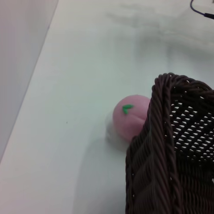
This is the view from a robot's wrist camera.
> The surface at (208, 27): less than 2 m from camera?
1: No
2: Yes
2
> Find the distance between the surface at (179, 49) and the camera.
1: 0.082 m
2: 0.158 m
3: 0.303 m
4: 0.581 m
4
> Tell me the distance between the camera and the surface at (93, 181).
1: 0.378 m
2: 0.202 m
1
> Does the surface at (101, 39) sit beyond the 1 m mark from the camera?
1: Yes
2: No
2
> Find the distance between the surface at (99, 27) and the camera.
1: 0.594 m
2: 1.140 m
1
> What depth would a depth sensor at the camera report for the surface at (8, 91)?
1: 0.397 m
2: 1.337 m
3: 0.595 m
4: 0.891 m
1
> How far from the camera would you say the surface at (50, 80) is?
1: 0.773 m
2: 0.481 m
2
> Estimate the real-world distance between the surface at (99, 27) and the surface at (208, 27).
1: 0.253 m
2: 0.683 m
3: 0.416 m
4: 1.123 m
1
